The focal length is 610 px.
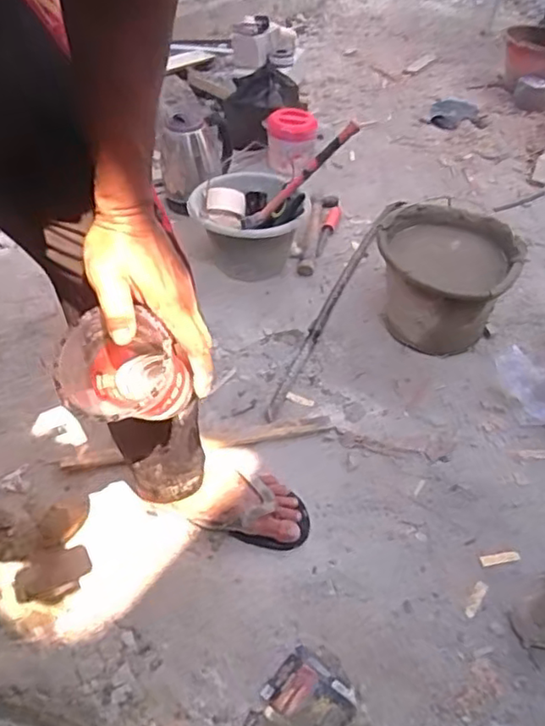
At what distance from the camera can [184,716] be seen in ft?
2.569

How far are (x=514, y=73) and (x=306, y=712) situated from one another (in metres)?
2.080

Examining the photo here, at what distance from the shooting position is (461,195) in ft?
5.184

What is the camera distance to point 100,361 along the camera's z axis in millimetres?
535

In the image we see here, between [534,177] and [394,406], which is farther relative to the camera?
[534,177]

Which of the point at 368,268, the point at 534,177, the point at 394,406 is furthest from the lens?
the point at 534,177

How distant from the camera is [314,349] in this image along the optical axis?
3.934 ft

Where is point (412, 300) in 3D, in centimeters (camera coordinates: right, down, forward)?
(27.1, -12.2, 114.9)

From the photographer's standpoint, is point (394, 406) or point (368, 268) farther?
point (368, 268)

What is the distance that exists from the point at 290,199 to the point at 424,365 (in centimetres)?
44.7

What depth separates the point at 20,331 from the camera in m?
1.267

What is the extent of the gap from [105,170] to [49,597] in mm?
642

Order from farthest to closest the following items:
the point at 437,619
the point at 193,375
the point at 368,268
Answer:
the point at 368,268, the point at 437,619, the point at 193,375

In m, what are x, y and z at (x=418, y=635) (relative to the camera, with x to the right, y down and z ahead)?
(0.199, 0.363, 0.829)

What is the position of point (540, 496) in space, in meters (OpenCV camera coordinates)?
(0.431, 0.213, 0.960)

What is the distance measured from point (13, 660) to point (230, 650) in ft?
0.869

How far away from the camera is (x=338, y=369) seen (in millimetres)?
1175

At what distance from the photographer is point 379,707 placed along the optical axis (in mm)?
771

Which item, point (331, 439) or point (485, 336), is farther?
point (485, 336)

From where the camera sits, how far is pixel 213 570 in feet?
2.970

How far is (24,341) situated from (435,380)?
2.630ft

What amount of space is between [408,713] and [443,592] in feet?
0.532

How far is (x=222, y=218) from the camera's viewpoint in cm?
128.5
